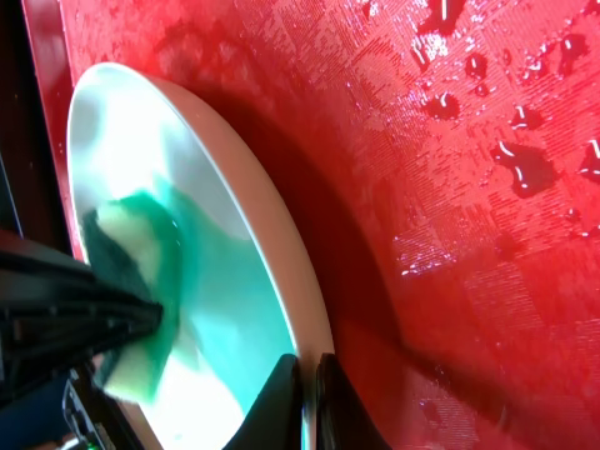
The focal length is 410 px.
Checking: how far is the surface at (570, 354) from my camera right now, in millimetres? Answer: It's about 67 mm away.
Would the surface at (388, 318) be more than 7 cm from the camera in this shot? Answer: yes
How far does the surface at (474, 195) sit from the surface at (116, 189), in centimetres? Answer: ~16.6 cm
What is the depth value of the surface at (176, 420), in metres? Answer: Close to 0.202 m.
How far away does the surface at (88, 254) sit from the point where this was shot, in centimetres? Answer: It's 17.4 cm away.
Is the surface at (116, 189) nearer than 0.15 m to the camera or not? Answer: no
